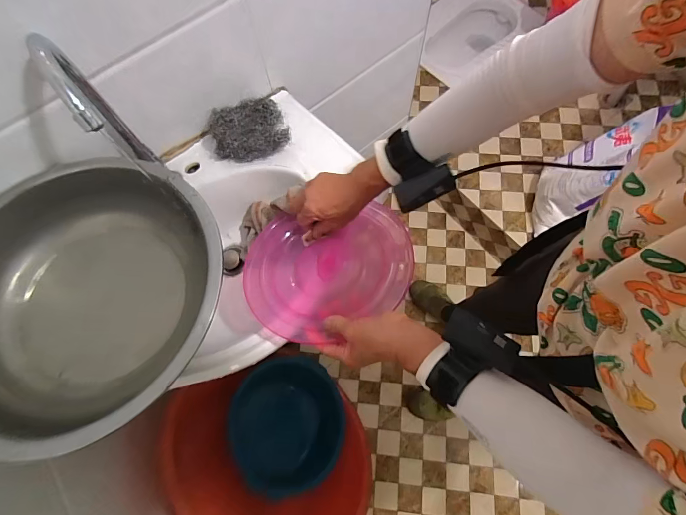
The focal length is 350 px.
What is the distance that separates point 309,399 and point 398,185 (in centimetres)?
84.6

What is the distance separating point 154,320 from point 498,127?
53.9 centimetres

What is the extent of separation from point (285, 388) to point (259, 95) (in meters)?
0.802

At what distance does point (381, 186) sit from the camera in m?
0.452

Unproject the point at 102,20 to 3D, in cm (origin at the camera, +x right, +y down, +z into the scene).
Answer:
(-29.5, -29.0, 43.3)

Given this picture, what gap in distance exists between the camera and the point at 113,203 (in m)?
0.535

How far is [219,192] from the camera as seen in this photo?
0.635 metres

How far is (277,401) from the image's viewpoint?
103.3cm

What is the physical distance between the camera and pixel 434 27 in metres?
1.367

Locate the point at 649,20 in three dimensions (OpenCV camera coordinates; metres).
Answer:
(0.182, -0.141, 0.210)

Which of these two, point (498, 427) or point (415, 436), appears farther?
point (415, 436)

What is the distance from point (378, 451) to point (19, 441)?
2.992 feet

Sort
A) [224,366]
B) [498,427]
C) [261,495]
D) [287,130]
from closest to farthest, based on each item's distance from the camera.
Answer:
1. [498,427]
2. [224,366]
3. [287,130]
4. [261,495]

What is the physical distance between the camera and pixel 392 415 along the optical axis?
110.9 centimetres

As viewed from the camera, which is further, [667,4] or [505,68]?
[505,68]

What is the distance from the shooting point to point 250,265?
56.3cm

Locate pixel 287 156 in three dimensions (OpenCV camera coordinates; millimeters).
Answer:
(-99, -181, 630)

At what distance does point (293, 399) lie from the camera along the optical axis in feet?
3.455

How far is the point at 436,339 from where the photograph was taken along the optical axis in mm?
376

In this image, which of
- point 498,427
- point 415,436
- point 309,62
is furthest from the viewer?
point 415,436

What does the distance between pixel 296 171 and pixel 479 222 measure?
0.788m

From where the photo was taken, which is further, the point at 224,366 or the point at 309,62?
the point at 309,62

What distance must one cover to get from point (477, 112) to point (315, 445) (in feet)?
3.146
